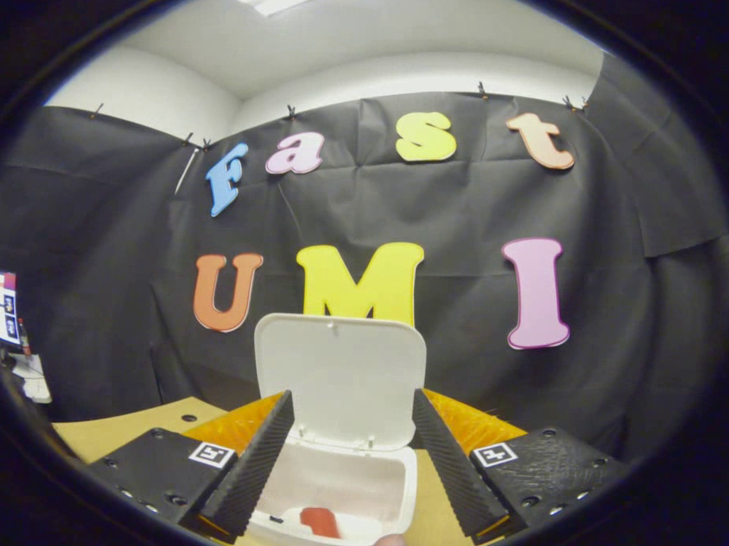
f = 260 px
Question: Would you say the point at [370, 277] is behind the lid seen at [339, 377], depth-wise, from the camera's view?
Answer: Yes.

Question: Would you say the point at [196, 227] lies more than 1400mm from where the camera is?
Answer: No.

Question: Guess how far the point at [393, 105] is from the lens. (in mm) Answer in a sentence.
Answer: The camera sees the point at [393, 105] at a depth of 764mm.

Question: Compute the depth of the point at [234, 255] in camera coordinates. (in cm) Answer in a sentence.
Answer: From where the picture was taken, the point at [234, 255] is about 81.3cm away.

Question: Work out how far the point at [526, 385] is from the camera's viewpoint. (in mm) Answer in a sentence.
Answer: The range from the camera to the point at [526, 385] is 477mm.

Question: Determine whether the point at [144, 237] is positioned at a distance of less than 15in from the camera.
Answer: No.

